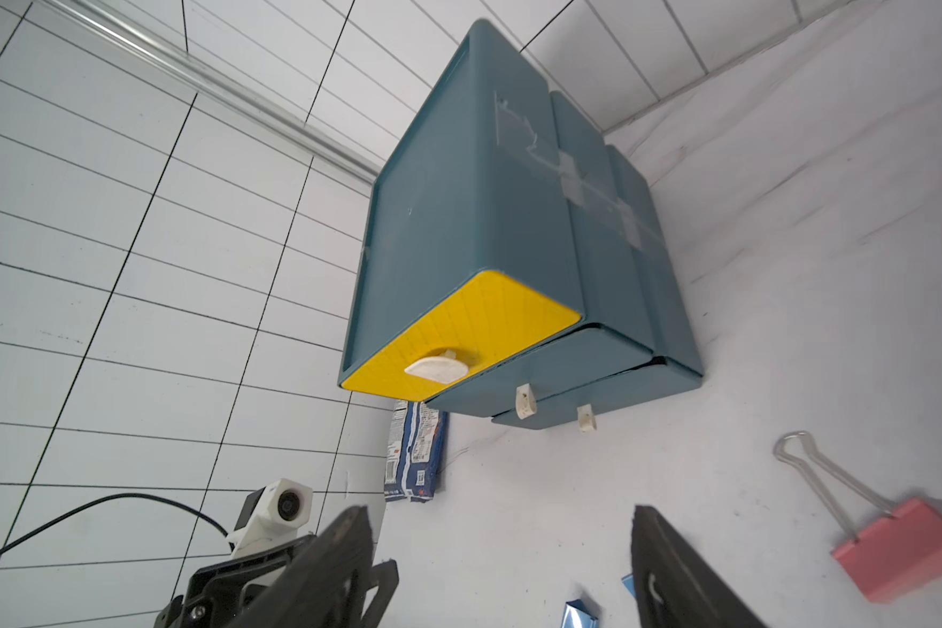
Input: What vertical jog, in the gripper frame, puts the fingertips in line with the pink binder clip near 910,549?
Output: Move 8.9 cm down.
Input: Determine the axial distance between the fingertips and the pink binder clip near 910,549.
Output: It's 5.3 cm.
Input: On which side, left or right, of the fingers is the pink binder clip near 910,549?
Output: The answer is right.
